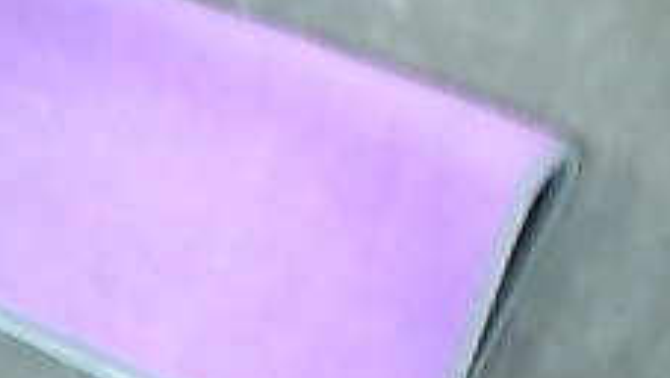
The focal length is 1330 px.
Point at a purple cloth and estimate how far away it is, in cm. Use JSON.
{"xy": [252, 225], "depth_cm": 39.9}
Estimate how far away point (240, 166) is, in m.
0.40
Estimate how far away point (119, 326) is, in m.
0.40
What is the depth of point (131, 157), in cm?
41.3
